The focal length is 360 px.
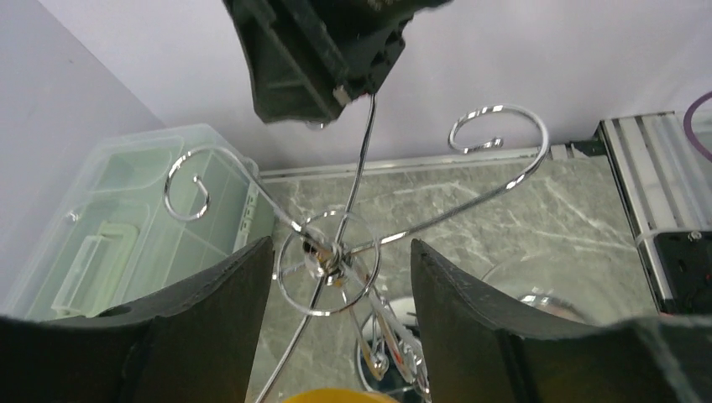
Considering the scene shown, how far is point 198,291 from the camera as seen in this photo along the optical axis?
0.089m

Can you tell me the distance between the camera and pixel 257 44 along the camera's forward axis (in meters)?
0.183

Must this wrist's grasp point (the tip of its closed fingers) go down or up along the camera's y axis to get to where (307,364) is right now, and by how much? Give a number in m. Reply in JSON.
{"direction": "down", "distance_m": 0.197}

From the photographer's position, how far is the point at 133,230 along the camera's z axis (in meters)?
0.391

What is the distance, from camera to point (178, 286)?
3.69 inches

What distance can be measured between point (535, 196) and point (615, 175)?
0.377 feet

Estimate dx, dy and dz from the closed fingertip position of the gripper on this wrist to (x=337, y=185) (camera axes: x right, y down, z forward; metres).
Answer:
(-0.025, -0.048, 0.471)

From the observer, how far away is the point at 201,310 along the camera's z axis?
0.263ft

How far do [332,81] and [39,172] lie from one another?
47.0cm

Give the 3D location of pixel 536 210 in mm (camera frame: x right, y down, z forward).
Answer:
(254, 9, 507)

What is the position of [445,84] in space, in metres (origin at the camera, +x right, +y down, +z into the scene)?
(0.128, -0.170, 0.513)

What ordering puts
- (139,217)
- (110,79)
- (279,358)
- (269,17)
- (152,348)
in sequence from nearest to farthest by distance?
1. (152,348)
2. (269,17)
3. (139,217)
4. (279,358)
5. (110,79)

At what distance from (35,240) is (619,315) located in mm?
702

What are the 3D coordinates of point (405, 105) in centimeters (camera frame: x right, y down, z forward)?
(7.7, -15.1, 55.5)

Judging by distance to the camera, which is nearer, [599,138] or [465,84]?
[465,84]

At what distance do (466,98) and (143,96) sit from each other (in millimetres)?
511

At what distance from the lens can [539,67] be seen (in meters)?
0.478

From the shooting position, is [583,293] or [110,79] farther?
[110,79]

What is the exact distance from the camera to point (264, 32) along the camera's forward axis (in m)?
0.177

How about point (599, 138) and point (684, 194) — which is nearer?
point (684, 194)

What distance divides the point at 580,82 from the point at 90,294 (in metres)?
0.646

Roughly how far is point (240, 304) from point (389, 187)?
496mm

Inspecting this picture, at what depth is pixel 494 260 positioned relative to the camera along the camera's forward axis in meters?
0.487

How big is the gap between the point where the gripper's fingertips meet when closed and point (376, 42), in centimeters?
9.7

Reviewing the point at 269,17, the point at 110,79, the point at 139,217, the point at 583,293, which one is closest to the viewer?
the point at 269,17

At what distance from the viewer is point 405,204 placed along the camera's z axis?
0.567m

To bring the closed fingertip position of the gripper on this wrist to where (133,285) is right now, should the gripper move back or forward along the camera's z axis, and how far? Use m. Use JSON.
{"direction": "forward", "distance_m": 0.207}
